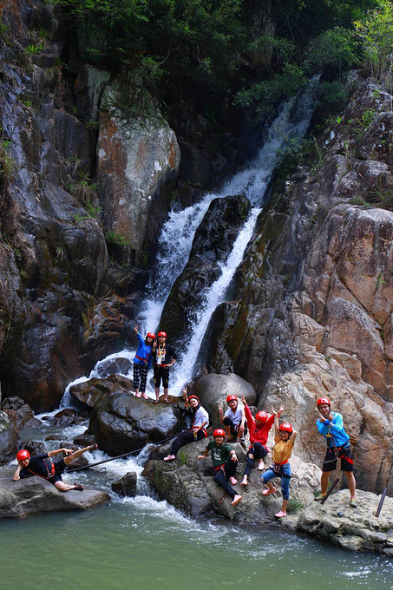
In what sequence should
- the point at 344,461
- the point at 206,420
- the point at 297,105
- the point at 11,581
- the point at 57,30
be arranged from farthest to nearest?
the point at 297,105 > the point at 57,30 > the point at 206,420 > the point at 344,461 > the point at 11,581

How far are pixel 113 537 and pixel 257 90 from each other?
15.9m

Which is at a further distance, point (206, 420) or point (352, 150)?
point (352, 150)

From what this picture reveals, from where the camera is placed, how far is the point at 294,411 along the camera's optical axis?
9.68 m

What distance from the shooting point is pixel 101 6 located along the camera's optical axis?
15484 mm

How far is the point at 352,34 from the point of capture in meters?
16.4

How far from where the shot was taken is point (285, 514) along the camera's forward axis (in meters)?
7.50

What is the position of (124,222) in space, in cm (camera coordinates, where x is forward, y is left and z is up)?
(1683, 256, 257)

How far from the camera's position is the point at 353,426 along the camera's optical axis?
9.88 metres

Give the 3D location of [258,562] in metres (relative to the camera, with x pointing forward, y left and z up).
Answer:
(6.07, -0.79, -3.43)

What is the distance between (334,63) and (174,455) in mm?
15029

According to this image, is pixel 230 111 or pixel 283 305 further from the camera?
pixel 230 111

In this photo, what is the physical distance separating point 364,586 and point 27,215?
11065 mm

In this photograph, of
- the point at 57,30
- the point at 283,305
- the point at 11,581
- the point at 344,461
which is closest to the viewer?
the point at 11,581

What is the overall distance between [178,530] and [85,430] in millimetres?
4960

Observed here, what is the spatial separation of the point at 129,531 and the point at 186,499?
126cm

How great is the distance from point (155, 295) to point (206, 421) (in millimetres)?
8381

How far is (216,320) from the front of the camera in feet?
44.7

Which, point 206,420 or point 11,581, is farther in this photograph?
point 206,420

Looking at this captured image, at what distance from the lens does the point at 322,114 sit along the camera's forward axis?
690 inches

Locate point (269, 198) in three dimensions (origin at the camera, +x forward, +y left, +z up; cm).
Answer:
(1733, -267, 354)

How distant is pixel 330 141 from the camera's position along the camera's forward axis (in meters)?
15.1

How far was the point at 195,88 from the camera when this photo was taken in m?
20.2
